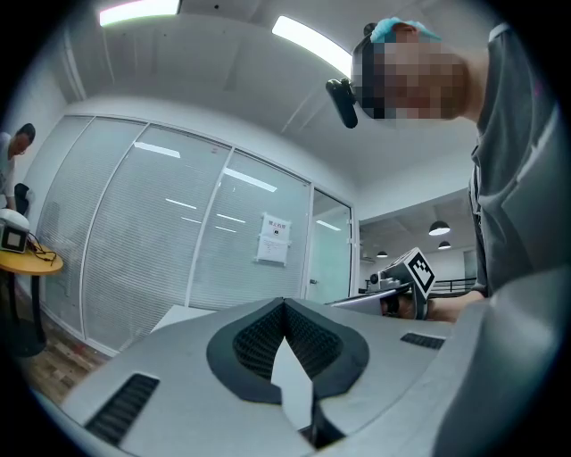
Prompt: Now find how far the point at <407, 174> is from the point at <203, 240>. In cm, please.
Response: That's roughly 281.0 centimeters.

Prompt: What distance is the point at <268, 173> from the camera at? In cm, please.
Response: Roughly 152.2 centimeters from the viewpoint.

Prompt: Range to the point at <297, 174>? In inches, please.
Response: It's about 66.6 inches away.

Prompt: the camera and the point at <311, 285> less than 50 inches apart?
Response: No.

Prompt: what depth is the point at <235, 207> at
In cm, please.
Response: Looks like 125.4 centimeters.

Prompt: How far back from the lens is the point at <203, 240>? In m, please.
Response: Looks like 1.065 meters.

